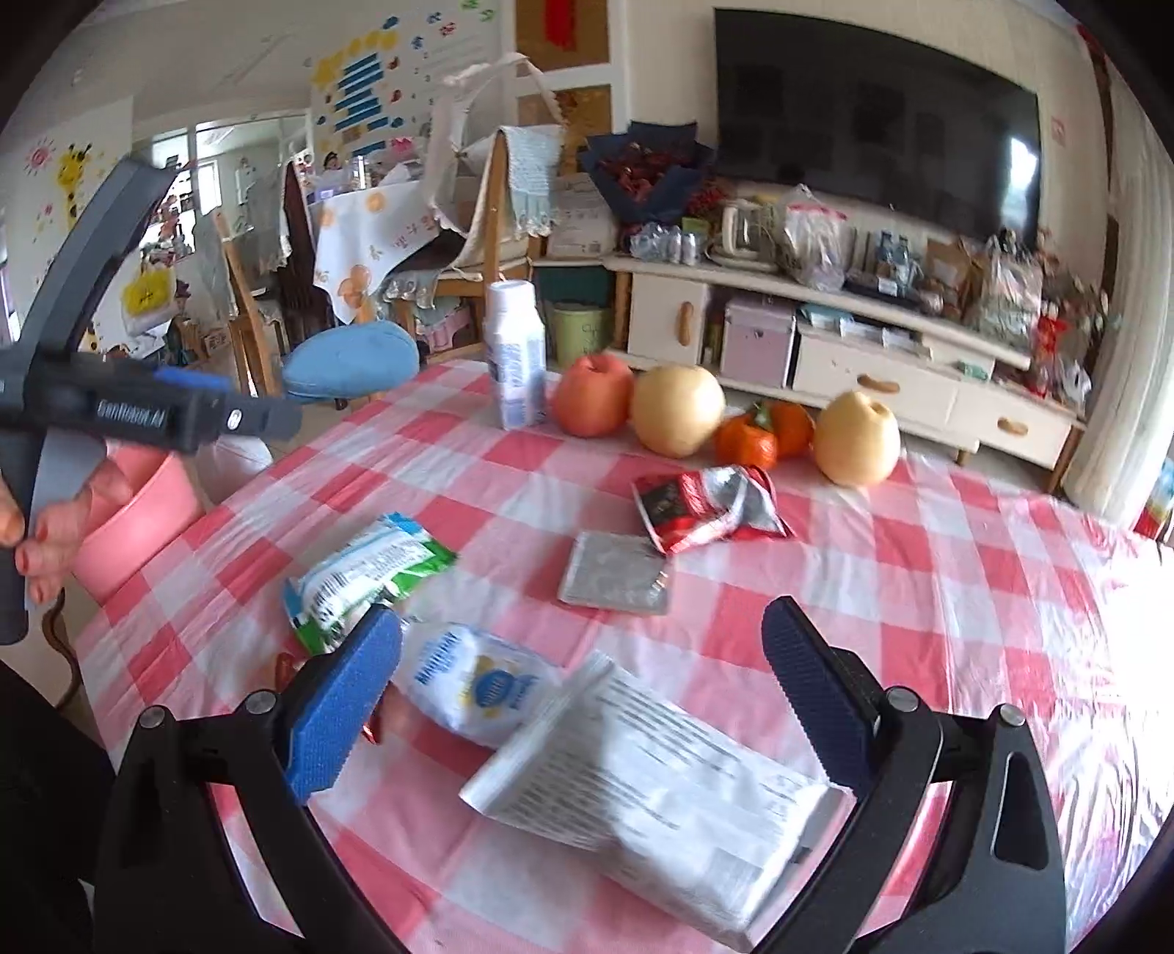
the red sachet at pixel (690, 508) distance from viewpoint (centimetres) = 29
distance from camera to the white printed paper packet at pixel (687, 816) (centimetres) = 14
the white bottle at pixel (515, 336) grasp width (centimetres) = 5
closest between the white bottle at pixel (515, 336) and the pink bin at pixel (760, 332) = white bottle
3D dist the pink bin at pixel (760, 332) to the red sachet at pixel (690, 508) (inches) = 45
